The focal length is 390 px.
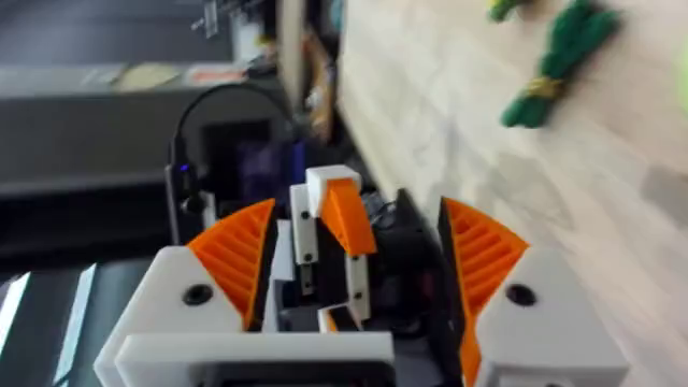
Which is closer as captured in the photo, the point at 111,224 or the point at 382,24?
the point at 382,24

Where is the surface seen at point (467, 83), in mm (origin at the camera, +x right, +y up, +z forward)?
(124, 109, 413)

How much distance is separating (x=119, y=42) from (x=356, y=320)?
14.236 feet

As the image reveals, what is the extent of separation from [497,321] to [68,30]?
4.573m

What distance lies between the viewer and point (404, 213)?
22.90 inches

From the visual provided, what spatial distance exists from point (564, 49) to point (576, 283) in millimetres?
183

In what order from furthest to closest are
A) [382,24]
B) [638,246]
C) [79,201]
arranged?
1. [79,201]
2. [382,24]
3. [638,246]

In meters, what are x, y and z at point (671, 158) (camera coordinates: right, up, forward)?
(0.183, 0.016, 0.222)

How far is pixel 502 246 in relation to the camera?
16.8 centimetres

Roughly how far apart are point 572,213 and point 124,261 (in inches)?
144.41

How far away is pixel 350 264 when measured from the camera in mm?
368

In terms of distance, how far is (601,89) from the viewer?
0.260 meters

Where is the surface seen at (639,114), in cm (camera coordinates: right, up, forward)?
(17.6, 4.4, 23.8)

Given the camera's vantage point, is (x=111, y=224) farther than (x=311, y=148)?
Yes

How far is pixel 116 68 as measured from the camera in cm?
339.7

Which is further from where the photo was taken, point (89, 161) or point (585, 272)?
point (89, 161)

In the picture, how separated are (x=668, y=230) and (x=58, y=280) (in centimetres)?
383.7

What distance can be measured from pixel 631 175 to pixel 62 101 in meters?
3.513

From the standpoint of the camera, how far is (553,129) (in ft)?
0.999

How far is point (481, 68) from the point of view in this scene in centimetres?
38.8

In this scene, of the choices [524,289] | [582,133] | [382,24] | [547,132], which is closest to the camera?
[524,289]

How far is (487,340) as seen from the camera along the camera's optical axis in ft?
0.401

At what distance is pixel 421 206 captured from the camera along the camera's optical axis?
1.811ft
